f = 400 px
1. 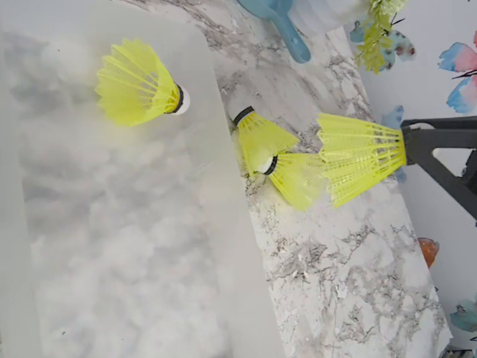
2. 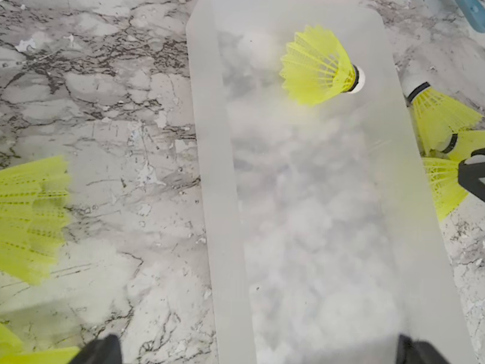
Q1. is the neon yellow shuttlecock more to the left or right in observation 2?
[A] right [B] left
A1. A

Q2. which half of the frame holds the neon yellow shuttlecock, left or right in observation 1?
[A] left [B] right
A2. A

